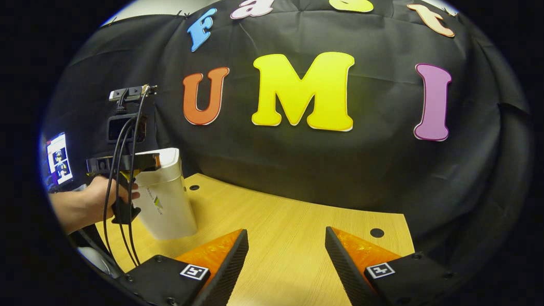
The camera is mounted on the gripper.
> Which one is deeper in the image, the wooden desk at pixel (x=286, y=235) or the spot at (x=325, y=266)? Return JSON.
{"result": "wooden desk at pixel (x=286, y=235)"}
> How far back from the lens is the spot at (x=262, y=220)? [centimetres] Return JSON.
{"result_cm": 53.6}
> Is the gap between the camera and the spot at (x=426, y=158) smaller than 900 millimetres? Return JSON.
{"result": true}
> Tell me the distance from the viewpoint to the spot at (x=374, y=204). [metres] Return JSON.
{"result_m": 0.519}
